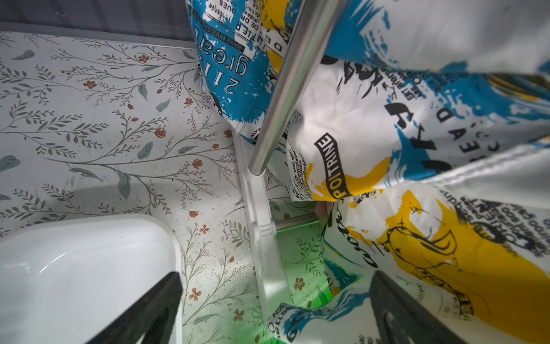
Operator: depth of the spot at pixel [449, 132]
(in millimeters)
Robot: 98 millimeters, roughly.
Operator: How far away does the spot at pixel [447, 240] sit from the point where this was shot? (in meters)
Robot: I'd estimate 0.124 meters.
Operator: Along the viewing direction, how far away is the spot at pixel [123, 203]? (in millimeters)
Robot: The depth is 257 millimeters.
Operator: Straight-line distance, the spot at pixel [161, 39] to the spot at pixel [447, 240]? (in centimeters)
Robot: Roughly 50.1 centimeters.
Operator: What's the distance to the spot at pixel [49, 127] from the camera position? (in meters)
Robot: Roughly 0.263 meters.
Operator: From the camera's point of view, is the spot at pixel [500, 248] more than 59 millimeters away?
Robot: yes
